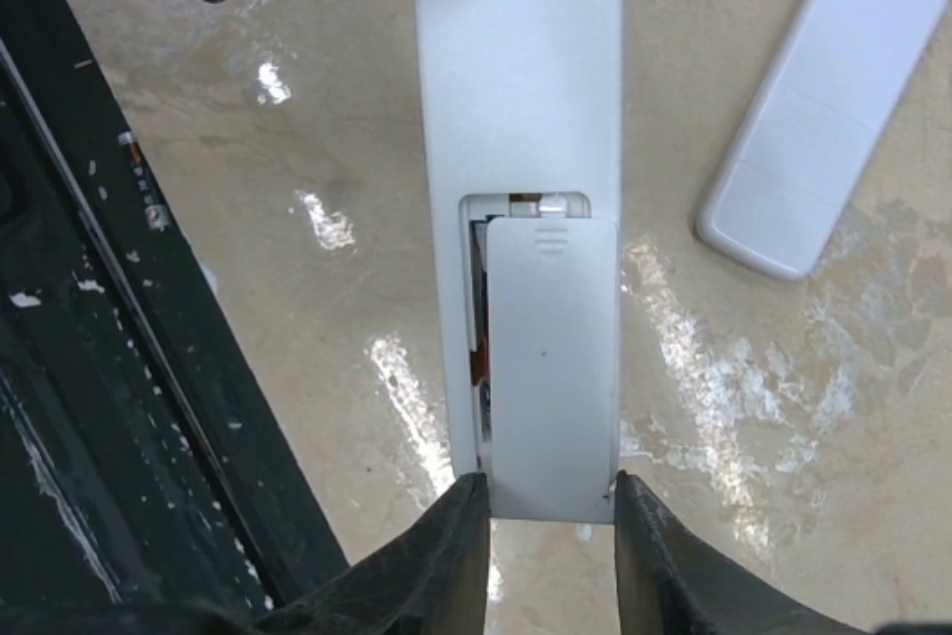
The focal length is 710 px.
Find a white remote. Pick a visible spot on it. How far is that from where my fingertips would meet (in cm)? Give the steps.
Where the fingertips would meet: at (552, 488), depth ≈ 14.9 cm
White remote: at (862, 29), depth ≈ 28.3 cm
Forward = object depth - fingertip depth = 28.3 - 14.9 = 13.4 cm
Right of the fingertips ≈ 12.4 cm
Down from the fingertips ≈ -16.8 cm
Distance = √(forward² + right² + down²) = √(13.4² + 12.4² + (-16.8)²) = 24.8 cm
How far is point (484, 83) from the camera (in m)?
0.120
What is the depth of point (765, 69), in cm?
30.1
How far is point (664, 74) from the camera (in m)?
0.301
